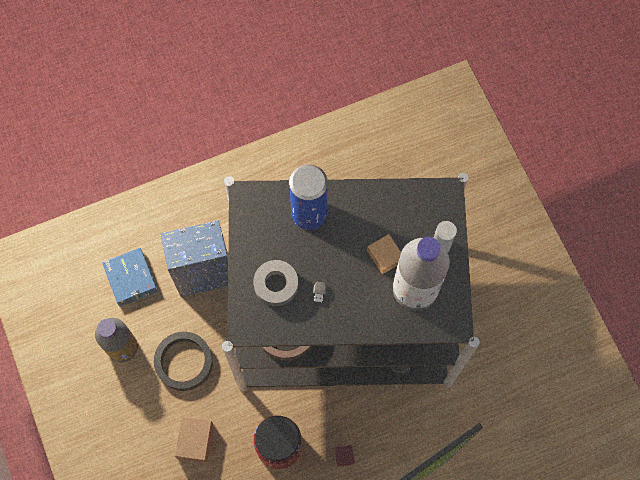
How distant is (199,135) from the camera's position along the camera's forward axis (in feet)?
8.62

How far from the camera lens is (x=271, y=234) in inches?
60.97

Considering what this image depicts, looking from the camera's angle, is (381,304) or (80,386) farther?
(80,386)

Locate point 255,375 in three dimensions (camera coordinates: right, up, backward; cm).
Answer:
(-11.2, -23.5, -180.4)

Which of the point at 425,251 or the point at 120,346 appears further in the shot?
the point at 120,346

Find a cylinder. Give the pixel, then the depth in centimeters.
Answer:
[445, 234], 147.0 centimeters

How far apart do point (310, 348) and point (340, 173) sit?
40.9 cm

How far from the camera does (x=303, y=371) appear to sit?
5.926 feet

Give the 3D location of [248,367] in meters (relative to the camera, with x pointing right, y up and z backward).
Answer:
(-0.113, -0.202, -1.647)

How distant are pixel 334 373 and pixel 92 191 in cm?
103.5

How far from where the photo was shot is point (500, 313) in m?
1.85

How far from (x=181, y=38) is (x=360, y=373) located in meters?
1.26

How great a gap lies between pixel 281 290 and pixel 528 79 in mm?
1406

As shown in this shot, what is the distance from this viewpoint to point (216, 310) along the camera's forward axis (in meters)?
1.85

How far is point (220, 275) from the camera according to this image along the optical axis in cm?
179.4

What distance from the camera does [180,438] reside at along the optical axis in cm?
174.0

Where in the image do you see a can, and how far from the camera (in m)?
(308, 196), 1.425 m

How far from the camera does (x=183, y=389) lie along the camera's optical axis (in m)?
1.79

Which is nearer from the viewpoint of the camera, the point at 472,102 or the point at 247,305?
the point at 247,305
